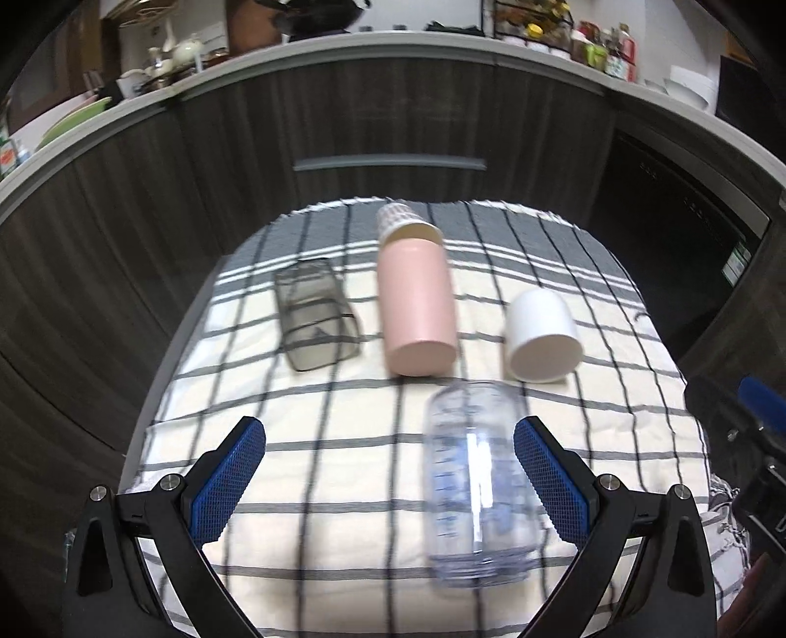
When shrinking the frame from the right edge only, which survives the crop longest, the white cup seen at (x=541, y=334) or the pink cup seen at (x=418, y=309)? the pink cup
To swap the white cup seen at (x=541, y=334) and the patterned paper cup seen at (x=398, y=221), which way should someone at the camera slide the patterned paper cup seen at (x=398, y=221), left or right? right
